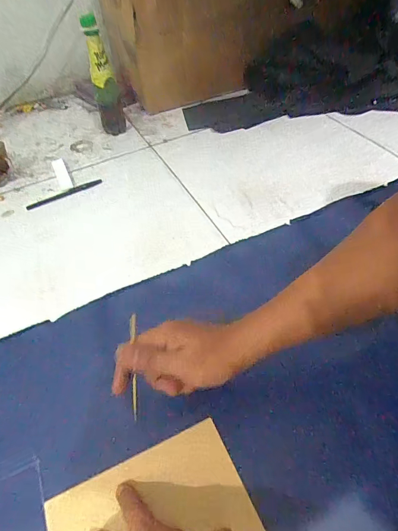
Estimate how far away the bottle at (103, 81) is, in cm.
75.8
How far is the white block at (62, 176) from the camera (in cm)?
72.2
